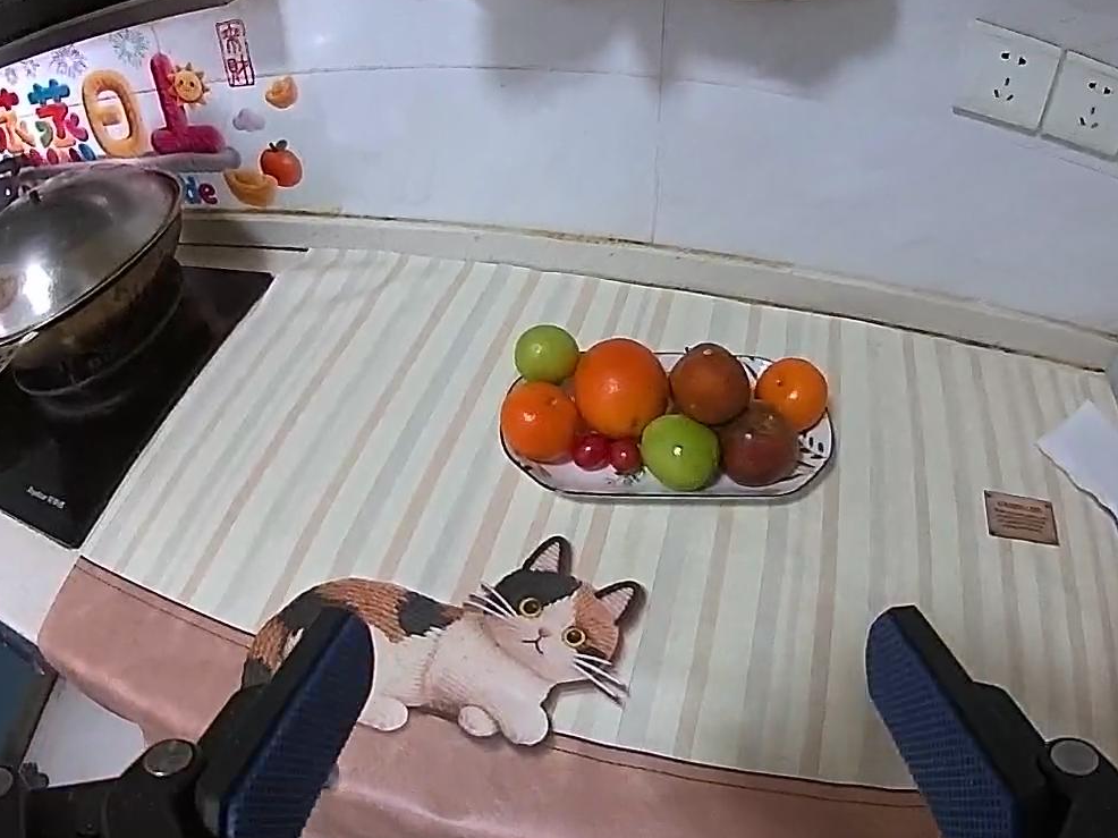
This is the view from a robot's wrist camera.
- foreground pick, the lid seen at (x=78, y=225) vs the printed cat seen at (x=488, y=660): the printed cat
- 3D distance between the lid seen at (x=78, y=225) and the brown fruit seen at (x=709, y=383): 629 millimeters
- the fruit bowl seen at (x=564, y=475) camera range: 547 millimeters
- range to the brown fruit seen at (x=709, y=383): 502 millimeters
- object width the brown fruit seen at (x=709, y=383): 60 millimeters
